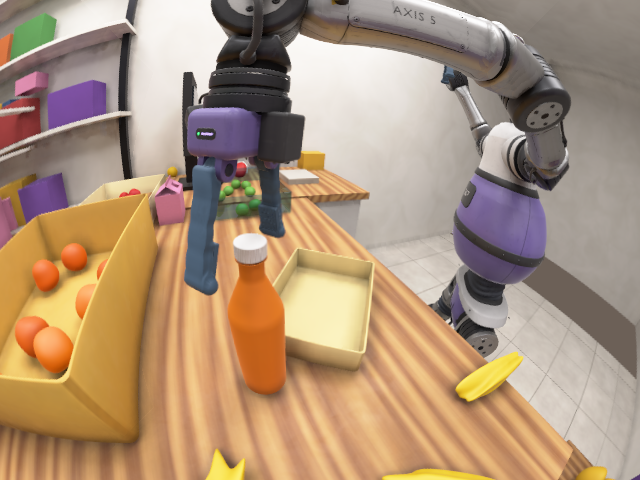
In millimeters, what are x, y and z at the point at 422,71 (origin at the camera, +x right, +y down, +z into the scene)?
(947, -1557, 1775)

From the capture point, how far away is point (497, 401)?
30.4 cm

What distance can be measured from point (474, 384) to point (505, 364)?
0.090 metres

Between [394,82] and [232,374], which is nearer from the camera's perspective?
[232,374]

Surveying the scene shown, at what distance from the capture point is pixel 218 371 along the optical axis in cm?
35.5

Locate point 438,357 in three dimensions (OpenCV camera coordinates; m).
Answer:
(0.234, 0.232, 0.411)

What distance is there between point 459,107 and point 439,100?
0.374 meters

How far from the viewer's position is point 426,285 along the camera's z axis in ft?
6.629

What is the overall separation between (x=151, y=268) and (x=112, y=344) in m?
0.344

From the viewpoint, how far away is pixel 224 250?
2.275 ft

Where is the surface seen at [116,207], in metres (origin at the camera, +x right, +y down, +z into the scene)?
(-0.598, -0.096, 0.549)

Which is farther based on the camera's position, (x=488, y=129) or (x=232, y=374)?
(x=488, y=129)

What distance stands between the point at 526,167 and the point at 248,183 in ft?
3.674

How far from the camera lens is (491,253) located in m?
0.595

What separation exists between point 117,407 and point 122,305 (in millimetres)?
182

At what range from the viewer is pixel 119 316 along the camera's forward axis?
29.6 cm

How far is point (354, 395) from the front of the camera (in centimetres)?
34.3

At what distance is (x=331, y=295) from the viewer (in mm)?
559

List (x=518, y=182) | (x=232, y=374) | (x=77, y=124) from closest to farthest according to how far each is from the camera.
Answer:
(x=232, y=374)
(x=518, y=182)
(x=77, y=124)

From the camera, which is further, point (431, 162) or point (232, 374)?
point (431, 162)

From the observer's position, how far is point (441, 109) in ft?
6.774

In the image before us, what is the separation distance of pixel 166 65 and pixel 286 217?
1.289 m

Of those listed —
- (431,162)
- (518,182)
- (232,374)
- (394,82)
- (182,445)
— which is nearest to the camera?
(182,445)
